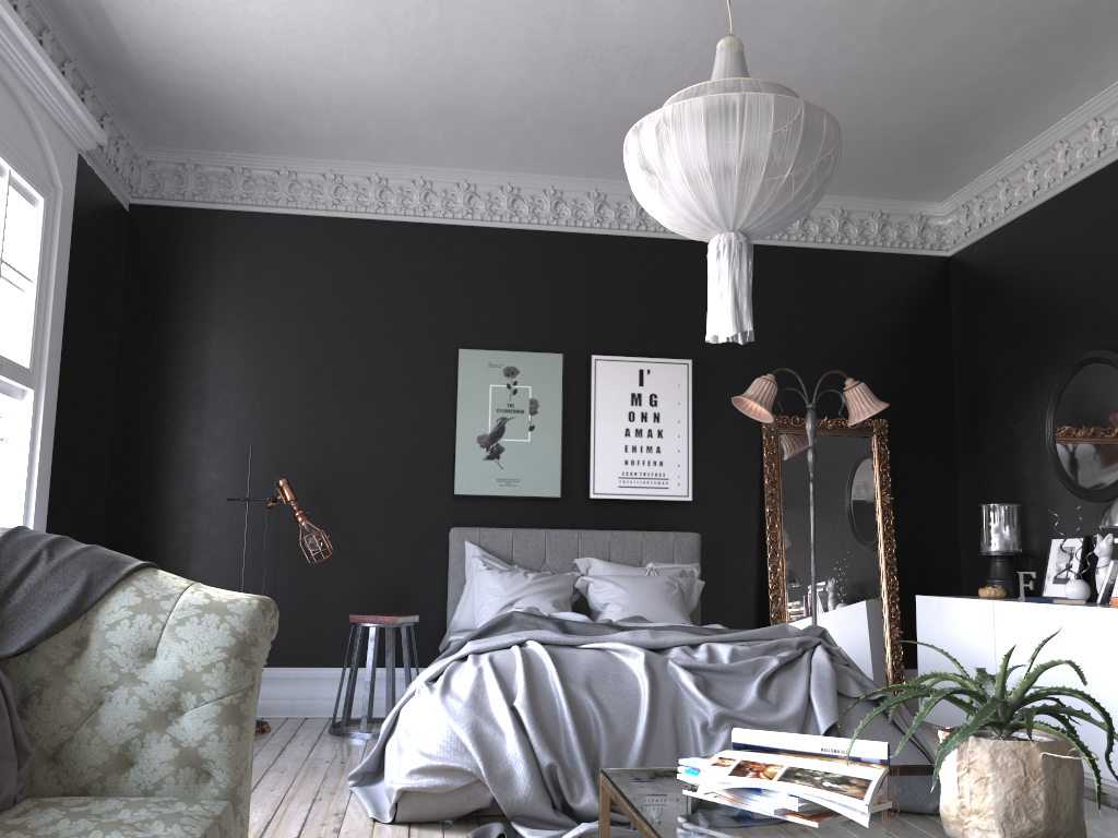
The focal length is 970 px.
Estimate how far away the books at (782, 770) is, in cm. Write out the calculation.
Opposite edges: (698, 786), (889, 803)
True size ≈ 37.8 cm
Size in the image = sqrt((889 - 698)^2 + (803 - 786)^2) = 192 px
Depth = focal length * true size / size in the image = 970 * 37.8 / 192 = 191.0 cm
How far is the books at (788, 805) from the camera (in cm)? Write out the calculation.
Opposite edges: (689, 786), (868, 825)
True size ≈ 36.4 cm
Size in the image = sqrt((868 - 689)^2 + (825 - 786)^2) = 183 px
Depth = focal length * true size / size in the image = 970 * 36.4 / 183 = 192.9 cm
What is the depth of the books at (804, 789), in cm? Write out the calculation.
Opposite edges: (697, 776), (876, 798)
True size ≈ 36.5 cm
Size in the image = sqrt((876 - 697)^2 + (798 - 776)^2) = 180 px
Depth = focal length * true size / size in the image = 970 * 36.5 / 180 = 196.7 cm
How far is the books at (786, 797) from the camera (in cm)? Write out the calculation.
Opposite edges: (689, 787), (867, 813)
True size ≈ 36.7 cm
Size in the image = sqrt((867 - 689)^2 + (813 - 787)^2) = 180 px
Depth = focal length * true size / size in the image = 970 * 36.7 / 180 = 197.8 cm
